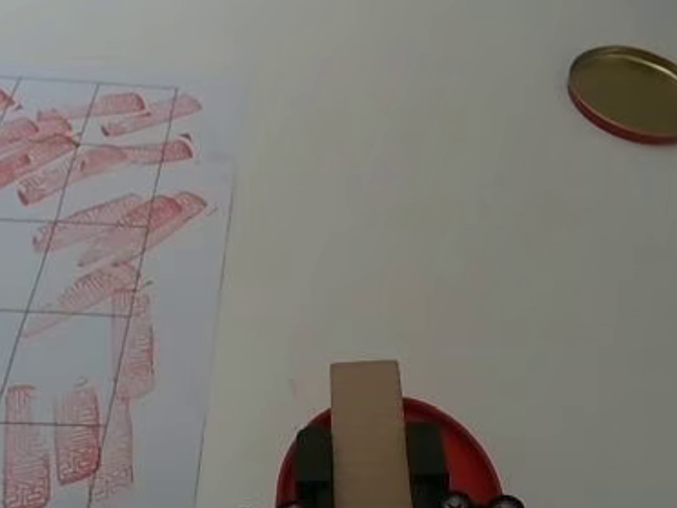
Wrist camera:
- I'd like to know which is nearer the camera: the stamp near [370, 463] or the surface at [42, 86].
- The stamp near [370, 463]
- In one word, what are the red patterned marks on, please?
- Paper
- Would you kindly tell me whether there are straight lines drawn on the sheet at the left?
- Yes, they form a grid.
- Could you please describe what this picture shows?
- A gripper holds a tan block over a round red object on a pale surface, with a sheet of paper covered in marks to the left and a round lid at the upper right.
